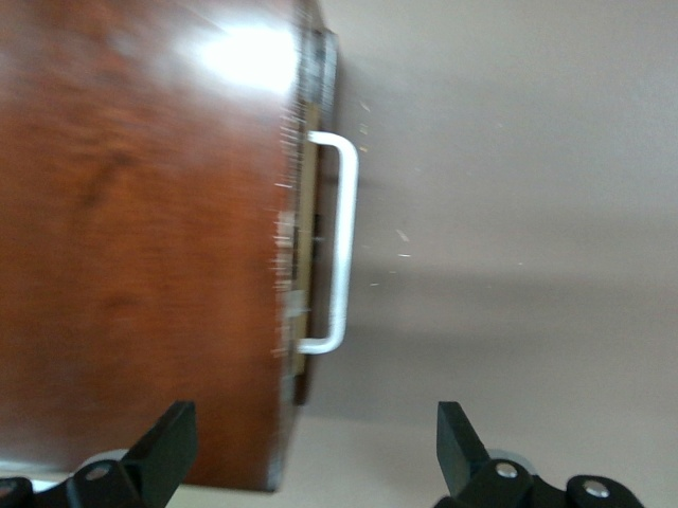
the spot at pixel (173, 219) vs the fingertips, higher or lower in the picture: higher
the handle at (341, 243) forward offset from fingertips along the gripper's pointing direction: 17.4 centimeters
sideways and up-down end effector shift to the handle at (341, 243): right 0.9 centimeters and up 5.9 centimeters
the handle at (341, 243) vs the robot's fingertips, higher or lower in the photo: higher
